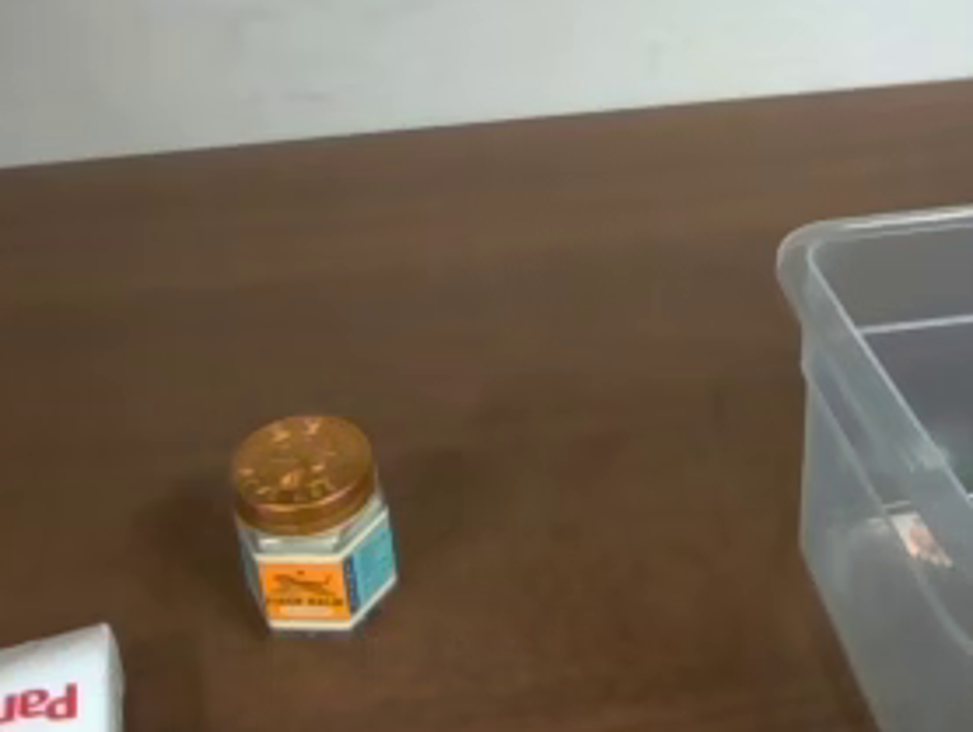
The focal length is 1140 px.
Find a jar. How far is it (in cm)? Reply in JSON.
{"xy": [302, 471], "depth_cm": 29.8}
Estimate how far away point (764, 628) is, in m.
0.308
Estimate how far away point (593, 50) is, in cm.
61.2
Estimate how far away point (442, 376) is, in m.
0.420
